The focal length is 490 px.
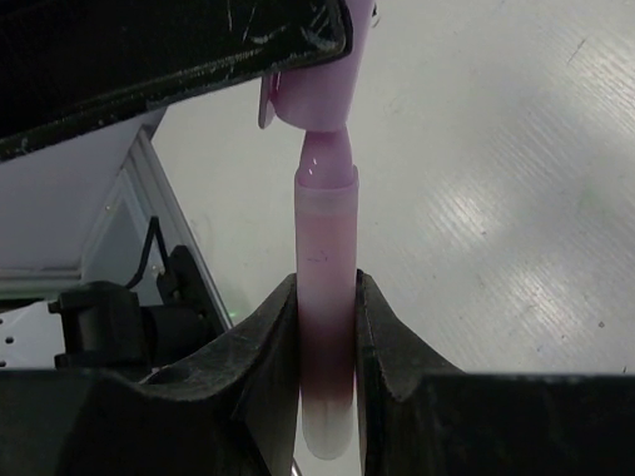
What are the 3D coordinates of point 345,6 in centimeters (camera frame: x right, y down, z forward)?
(0.5, -3.9, 8.1)

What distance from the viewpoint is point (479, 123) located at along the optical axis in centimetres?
32.3

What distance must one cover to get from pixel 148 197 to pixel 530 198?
0.50 metres

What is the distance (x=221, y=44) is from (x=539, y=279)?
26.5 centimetres

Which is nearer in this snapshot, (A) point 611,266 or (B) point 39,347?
(A) point 611,266

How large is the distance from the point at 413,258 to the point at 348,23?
286 millimetres

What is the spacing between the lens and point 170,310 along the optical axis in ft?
1.67

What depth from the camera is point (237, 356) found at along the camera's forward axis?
3.38 inches

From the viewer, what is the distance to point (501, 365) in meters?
0.31

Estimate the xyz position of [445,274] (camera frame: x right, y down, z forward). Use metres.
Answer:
(0.089, 0.026, 0.338)

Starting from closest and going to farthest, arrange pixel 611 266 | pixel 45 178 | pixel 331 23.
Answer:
pixel 331 23 < pixel 611 266 < pixel 45 178

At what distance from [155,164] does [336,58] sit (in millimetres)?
598

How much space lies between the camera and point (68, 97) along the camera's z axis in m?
0.09

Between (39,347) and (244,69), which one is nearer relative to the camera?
(244,69)

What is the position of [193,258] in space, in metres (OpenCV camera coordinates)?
(-0.138, 0.023, 0.562)

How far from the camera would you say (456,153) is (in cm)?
33.5

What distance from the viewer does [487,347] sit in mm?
314

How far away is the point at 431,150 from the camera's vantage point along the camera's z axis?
350 mm

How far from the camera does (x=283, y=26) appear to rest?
0.08 m

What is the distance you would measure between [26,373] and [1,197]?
732mm

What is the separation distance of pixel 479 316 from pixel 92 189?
23.43 inches

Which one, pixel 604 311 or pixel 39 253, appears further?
pixel 39 253

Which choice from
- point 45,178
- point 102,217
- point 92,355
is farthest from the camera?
point 102,217
